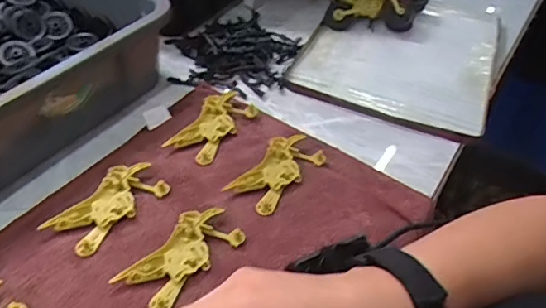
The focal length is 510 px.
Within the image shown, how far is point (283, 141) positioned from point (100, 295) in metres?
0.226

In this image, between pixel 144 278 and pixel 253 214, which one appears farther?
pixel 253 214

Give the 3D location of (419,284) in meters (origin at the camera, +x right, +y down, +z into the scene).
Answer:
(0.081, 0.072, 0.279)

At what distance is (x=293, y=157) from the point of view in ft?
1.668

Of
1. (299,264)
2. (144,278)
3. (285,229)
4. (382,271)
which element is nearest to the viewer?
(382,271)

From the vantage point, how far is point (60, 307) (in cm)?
38.4

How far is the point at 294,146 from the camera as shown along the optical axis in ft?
1.723

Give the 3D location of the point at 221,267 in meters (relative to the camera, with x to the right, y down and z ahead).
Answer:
(-0.043, 0.094, 0.420)

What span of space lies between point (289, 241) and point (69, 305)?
185 mm

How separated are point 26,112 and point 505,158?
1.065m

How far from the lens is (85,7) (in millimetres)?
615

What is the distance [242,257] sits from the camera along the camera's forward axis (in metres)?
0.431

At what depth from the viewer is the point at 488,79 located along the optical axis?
68.9cm

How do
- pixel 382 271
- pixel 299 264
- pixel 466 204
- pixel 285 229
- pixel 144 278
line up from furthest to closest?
pixel 466 204, pixel 285 229, pixel 144 278, pixel 299 264, pixel 382 271

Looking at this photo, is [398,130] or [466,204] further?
[466,204]

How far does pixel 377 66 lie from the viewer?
0.651 meters

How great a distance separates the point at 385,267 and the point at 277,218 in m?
0.184

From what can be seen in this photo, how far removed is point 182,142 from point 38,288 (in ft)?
0.619

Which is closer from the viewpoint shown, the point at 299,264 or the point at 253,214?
the point at 299,264

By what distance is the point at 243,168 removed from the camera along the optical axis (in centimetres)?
50.2

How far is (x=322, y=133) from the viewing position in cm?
56.2

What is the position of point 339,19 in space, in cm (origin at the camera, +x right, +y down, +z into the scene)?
(9.1, -18.4, 69.1)

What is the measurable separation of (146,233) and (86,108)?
153 millimetres
